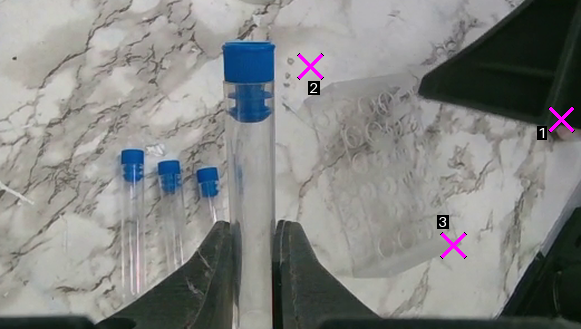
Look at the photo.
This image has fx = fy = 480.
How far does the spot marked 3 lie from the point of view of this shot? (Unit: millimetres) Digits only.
395
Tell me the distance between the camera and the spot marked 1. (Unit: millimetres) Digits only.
231
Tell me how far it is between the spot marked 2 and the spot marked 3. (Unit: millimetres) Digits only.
186
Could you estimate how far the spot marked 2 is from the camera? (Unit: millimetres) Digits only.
357
